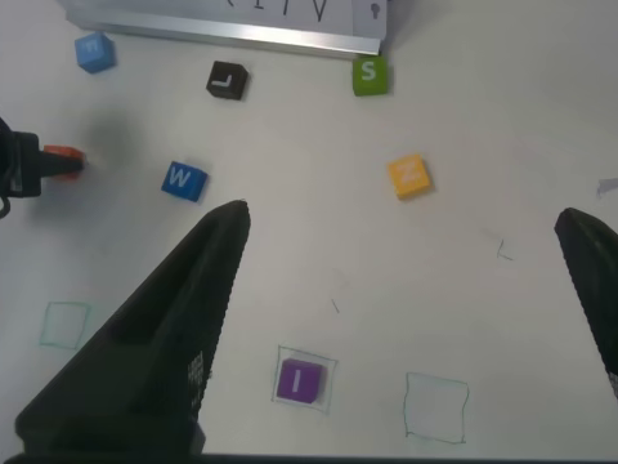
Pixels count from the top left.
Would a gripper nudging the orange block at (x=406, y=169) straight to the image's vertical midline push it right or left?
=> left
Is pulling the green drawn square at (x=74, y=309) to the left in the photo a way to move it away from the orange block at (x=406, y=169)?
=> yes
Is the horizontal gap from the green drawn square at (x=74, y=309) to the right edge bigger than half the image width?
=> yes
